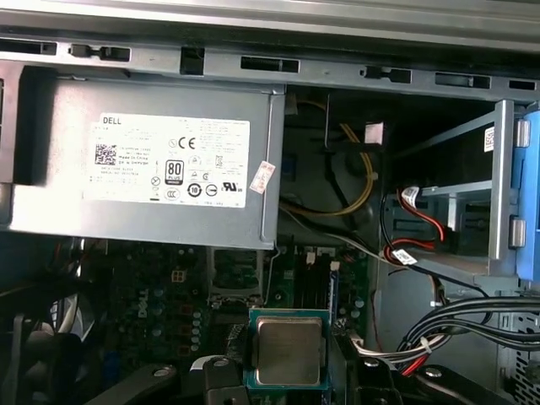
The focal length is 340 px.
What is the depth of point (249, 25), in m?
0.15
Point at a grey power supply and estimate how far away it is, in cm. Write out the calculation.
Position in the image: (152, 164)
Edges: (32, 150), (279, 168)
Size in pixels = sqrt((279 - 32)^2 + (168 - 150)^2) = 248 px
Actual size: about 12.0 cm
Depth = focal length * actual size / size in pixels = 340 * 12.0 / 248 = 16.5 cm
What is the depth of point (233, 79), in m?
0.16
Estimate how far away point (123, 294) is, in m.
0.30
